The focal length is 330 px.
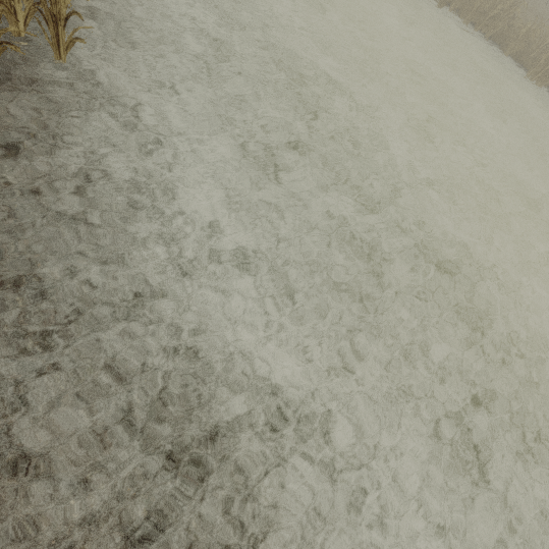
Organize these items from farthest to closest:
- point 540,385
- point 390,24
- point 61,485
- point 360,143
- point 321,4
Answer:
point 390,24
point 321,4
point 360,143
point 540,385
point 61,485

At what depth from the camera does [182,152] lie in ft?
16.1

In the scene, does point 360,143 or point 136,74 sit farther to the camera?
point 360,143

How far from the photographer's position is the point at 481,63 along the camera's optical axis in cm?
1355

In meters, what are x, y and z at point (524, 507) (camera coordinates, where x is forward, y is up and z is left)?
(4.60, -3.22, -3.47)

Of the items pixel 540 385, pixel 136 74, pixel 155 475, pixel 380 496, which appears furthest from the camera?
pixel 540 385

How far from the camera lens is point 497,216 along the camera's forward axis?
827 cm

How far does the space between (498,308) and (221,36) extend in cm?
806

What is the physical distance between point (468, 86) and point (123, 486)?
51.2ft

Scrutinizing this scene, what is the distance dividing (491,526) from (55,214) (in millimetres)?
6590

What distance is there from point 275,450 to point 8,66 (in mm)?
5917

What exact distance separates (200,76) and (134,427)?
570 cm

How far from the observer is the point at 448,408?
483cm

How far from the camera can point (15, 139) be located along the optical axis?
3959 millimetres

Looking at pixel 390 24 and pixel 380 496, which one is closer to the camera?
pixel 380 496

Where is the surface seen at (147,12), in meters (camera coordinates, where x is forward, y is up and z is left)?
(6.01, 4.99, 2.42)

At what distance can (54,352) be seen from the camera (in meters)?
3.23

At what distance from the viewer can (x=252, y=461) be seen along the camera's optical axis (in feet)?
11.5

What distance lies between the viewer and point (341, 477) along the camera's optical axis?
380 centimetres

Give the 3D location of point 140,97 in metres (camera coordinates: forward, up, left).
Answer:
(5.04, 2.79, 2.10)

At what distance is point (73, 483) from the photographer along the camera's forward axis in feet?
9.55

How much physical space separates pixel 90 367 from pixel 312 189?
13.9 ft

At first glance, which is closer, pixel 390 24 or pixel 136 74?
pixel 136 74
